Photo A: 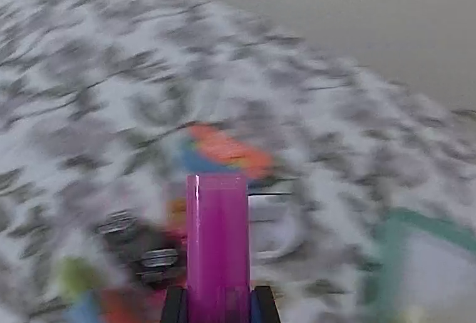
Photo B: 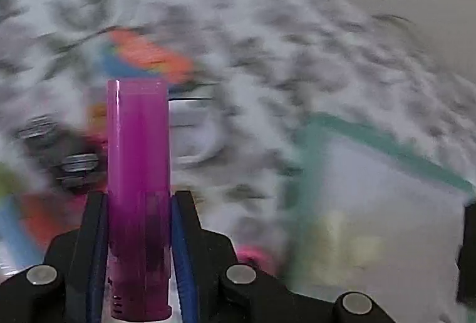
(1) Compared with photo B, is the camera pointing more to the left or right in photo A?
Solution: left
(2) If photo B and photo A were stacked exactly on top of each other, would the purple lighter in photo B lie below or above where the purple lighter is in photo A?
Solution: above
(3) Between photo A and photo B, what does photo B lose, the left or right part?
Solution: left
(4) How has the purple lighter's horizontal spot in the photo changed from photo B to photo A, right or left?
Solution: right
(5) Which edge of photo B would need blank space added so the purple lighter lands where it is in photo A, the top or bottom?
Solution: top
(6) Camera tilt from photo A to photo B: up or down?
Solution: down
